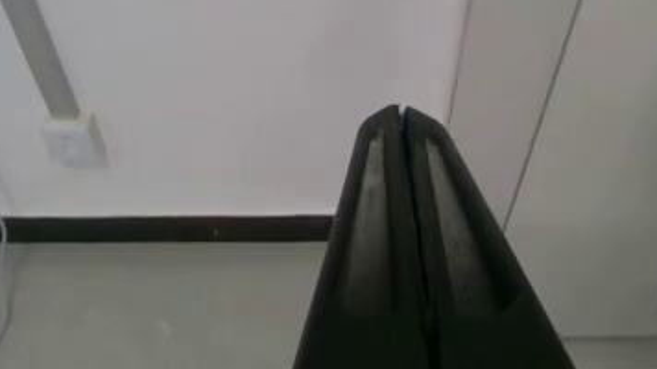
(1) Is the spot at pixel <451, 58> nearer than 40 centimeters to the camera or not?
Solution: No
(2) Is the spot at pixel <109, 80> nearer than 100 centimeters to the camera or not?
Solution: Yes
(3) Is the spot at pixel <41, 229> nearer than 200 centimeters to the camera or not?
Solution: Yes
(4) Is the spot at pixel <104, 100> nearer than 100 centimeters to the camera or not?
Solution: Yes
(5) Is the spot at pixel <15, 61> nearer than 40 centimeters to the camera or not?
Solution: No
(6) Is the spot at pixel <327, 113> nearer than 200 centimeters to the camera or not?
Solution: Yes
